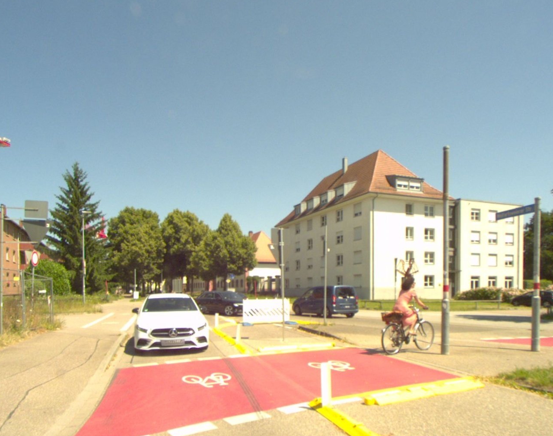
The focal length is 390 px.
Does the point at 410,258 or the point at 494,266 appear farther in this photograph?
the point at 494,266

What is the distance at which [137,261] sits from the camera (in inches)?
2554

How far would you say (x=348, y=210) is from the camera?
48.2 m

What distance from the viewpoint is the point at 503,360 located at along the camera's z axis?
335 inches

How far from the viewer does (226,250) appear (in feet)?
157

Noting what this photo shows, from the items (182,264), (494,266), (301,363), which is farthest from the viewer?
(182,264)

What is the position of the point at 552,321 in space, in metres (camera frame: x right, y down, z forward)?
(13.39, 5.11, 19.59)

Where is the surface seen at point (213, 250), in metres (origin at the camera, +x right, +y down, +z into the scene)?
(-8.19, 4.26, 49.57)

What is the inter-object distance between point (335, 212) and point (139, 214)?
4443 centimetres

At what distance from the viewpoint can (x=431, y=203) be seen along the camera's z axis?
157 feet

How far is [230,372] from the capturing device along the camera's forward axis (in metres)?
7.28

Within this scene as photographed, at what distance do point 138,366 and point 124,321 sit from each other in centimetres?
1304

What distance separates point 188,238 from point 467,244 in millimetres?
43683

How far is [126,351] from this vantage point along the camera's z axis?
32.4 ft

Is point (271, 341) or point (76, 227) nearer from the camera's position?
point (271, 341)

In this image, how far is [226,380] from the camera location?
6702 millimetres

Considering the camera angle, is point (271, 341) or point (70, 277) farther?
point (70, 277)

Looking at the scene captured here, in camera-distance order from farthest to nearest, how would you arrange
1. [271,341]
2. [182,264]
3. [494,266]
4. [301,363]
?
[182,264]
[494,266]
[271,341]
[301,363]

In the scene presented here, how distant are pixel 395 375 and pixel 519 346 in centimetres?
609

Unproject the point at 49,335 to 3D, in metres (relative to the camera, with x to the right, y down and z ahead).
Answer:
(-7.51, 3.83, 11.97)

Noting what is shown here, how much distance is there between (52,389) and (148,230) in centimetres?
6619

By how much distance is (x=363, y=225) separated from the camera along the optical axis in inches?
1782

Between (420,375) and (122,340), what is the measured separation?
28.8ft
